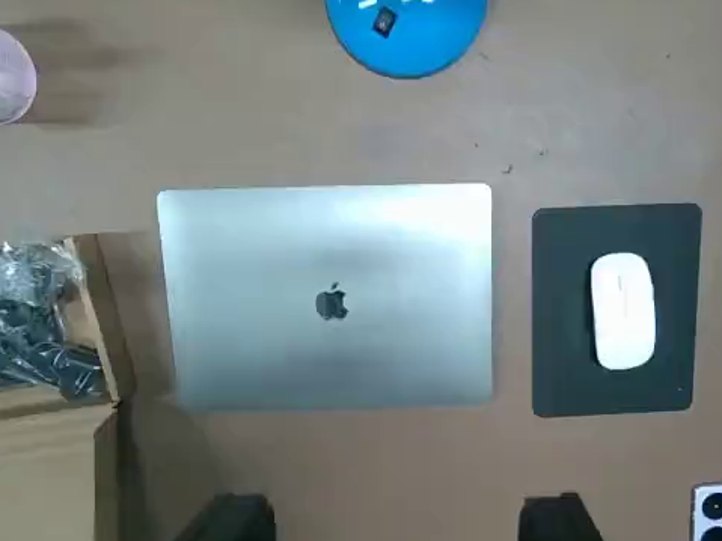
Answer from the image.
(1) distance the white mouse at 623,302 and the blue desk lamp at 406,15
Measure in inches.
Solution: 12.6 in
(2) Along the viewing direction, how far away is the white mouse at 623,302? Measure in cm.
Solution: 54.3 cm
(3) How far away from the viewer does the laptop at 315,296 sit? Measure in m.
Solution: 0.553 m
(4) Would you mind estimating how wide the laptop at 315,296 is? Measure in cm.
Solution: 21.2 cm
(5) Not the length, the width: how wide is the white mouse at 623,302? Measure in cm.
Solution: 5.6 cm
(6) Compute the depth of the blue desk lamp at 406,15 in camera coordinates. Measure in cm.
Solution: 49.9 cm
